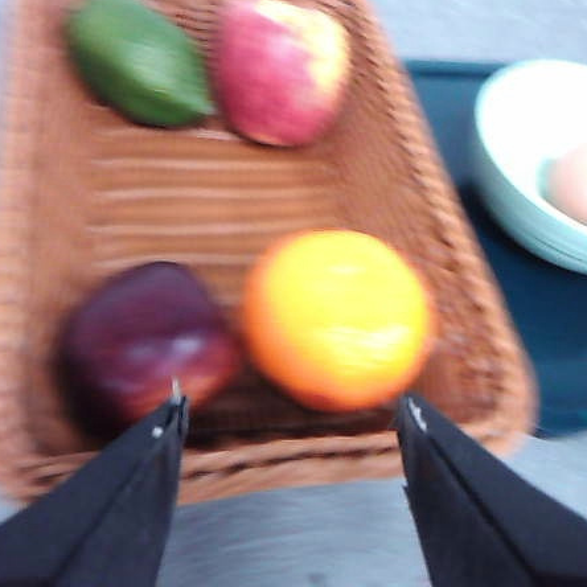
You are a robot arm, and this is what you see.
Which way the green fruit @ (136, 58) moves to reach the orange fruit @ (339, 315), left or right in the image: right.
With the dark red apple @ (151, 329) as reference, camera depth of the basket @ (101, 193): farther.
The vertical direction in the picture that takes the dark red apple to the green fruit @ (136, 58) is up.
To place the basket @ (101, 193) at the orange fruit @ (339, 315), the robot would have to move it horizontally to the right in the image.
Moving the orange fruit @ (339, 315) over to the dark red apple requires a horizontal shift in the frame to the left.
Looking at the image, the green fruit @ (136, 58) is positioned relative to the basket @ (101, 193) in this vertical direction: up.
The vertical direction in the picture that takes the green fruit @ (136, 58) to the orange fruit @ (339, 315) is down.
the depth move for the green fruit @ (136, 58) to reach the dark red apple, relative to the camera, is closer
